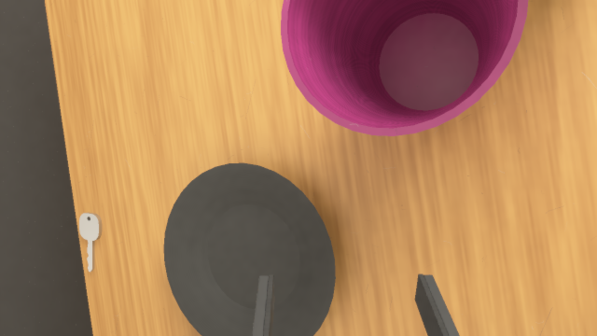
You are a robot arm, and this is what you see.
Depth-wise, which is further back, the key at (x=90, y=233) or the plate at (x=244, y=245)?
Answer:
the key
I want to know how far the cup at (x=397, y=58) is from the camera.
Answer:
approx. 259 millimeters
Where along the depth axis is the spot at (x=60, y=183), counting from the camera?
Answer:
approx. 732 millimeters
Could you estimate how far the spot at (x=173, y=179) is from the camera?
Answer:
approx. 340 millimeters
Can you tell if the spot at (x=395, y=82) is more than 530 millimeters away from the camera?
Answer:
no
Could you figure out which of the spot at (x=128, y=169) and the spot at (x=593, y=122) is farther away?
Answer:
the spot at (x=128, y=169)
